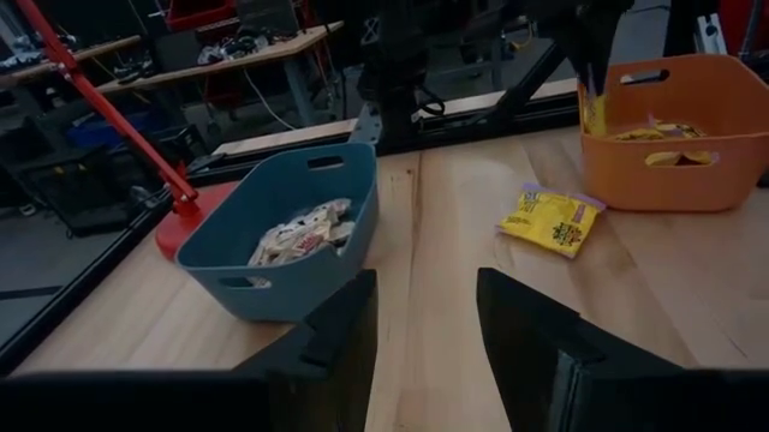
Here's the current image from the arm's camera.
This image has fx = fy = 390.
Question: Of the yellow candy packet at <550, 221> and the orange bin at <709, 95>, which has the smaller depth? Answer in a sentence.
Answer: That's the yellow candy packet.

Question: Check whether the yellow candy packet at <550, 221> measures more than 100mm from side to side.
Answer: No.

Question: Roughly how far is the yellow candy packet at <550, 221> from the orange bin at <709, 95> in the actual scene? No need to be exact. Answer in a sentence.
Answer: It comes to 240mm.

